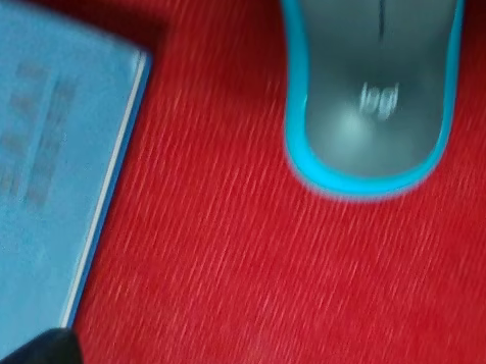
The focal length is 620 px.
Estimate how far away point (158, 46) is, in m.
0.201
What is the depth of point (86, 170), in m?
0.202
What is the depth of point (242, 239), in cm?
21.7
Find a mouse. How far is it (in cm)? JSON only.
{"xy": [374, 74], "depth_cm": 17.9}
